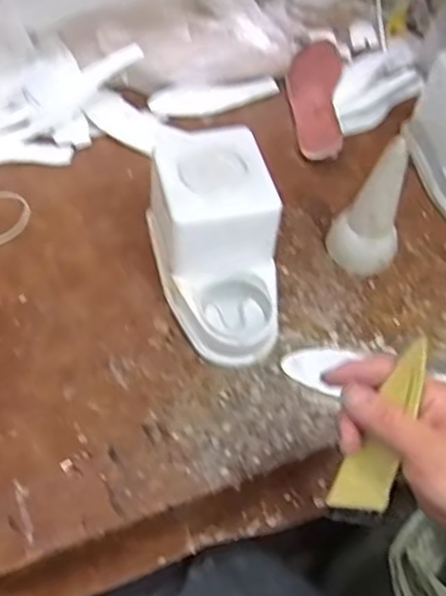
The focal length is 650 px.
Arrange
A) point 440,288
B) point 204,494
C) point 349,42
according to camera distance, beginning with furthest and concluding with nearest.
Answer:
point 349,42 > point 440,288 > point 204,494

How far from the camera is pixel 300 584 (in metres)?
0.645

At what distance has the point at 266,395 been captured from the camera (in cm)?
59.6

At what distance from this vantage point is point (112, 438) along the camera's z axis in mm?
560

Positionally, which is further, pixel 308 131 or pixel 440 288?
pixel 308 131

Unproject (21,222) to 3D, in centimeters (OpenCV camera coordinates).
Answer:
(-21.6, -8.1, 67.8)

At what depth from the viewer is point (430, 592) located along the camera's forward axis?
70.7 cm

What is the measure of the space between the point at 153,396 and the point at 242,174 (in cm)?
21.5

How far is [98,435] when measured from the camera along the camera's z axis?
0.560 metres

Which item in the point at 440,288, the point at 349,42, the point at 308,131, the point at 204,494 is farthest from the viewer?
the point at 349,42

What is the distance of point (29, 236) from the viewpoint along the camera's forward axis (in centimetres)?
67.0

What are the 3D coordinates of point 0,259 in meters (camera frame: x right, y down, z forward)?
(-0.229, -0.040, 0.652)

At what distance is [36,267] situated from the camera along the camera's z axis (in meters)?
0.652

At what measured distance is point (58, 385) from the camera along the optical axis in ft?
1.914

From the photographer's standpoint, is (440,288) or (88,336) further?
(440,288)

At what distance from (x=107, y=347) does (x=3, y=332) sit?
102 mm

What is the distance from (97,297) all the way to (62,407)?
0.121 metres

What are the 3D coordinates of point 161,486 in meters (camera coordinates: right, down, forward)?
(-0.052, 0.154, 0.539)

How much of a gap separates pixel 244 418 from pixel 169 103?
0.444 meters

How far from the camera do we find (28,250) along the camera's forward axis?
0.662 metres

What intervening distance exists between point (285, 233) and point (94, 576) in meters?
0.380

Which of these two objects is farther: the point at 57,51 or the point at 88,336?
the point at 57,51

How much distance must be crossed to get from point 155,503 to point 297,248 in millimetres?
301
